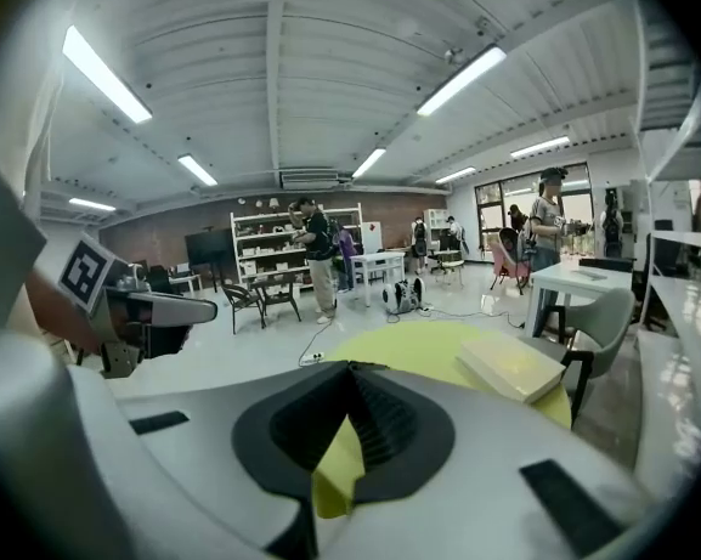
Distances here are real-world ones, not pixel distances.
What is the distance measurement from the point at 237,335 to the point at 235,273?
7.690 feet

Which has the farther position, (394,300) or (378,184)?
(378,184)

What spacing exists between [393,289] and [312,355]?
1364mm

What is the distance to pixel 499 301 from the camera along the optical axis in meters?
2.33

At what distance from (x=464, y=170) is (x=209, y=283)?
6843 mm

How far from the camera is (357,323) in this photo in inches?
94.34

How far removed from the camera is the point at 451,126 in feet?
7.64

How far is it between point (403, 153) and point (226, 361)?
15.648ft

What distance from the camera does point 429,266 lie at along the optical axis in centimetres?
545.7

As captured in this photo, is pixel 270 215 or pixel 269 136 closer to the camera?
pixel 269 136

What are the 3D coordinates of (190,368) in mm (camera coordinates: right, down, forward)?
(-1675, 967, 1454)

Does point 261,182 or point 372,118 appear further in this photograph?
point 261,182

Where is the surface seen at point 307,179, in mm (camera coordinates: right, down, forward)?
(-950, -2255, 3681)

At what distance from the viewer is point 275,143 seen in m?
2.25

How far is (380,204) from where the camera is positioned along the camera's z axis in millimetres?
4945

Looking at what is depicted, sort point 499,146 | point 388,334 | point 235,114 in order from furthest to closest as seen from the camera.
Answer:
point 499,146 → point 235,114 → point 388,334

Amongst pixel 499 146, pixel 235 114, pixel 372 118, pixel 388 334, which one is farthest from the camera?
pixel 499 146

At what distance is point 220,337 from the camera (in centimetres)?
217.8

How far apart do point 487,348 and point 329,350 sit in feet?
5.40

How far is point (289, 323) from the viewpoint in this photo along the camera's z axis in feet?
8.37

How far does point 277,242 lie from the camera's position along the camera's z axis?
13.570 ft

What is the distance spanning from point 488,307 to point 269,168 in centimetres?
483.7

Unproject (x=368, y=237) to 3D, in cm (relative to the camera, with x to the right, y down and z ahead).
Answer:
(46.4, -107.4, 452.0)
